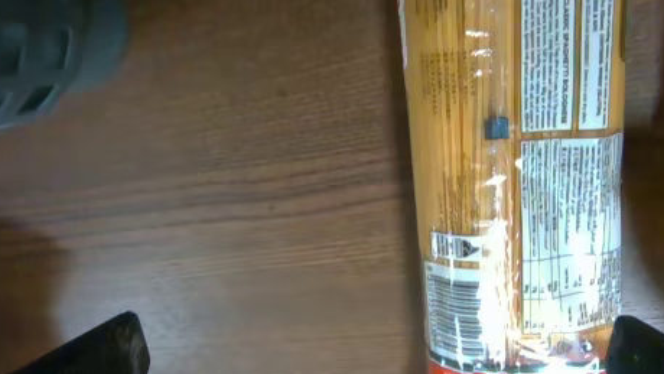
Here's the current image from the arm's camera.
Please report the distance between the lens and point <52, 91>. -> roughly 20.8 centimetres
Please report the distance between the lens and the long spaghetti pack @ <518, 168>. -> roughly 17.1 centimetres
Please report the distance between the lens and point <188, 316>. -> roughly 28.2 centimetres
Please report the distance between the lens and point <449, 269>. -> roughly 19.1 centimetres
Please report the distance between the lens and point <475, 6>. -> roughly 16.0 centimetres
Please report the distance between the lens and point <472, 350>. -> roughly 19.5 centimetres
